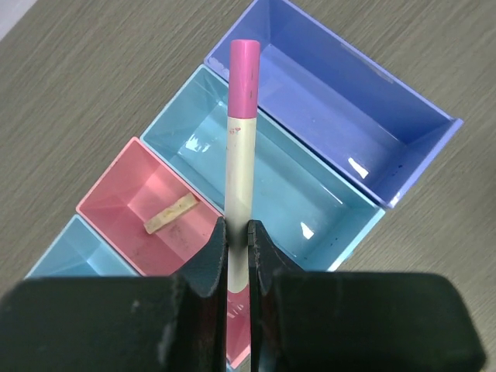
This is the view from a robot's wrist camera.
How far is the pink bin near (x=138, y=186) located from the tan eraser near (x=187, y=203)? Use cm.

5.6

